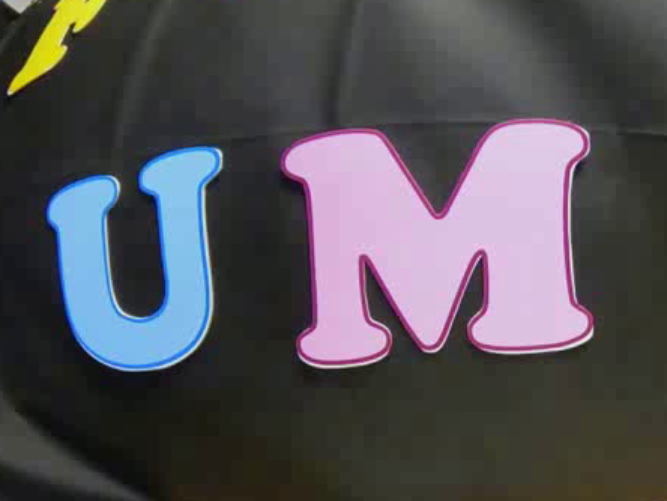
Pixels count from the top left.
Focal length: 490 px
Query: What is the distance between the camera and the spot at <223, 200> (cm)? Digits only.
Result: 60.9
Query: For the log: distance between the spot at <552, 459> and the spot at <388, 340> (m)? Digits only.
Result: 0.281
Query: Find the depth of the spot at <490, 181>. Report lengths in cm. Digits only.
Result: 51.1
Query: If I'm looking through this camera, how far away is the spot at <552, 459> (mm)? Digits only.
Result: 518
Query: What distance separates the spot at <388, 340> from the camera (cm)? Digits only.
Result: 54.8
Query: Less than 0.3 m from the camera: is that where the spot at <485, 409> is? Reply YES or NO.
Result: NO
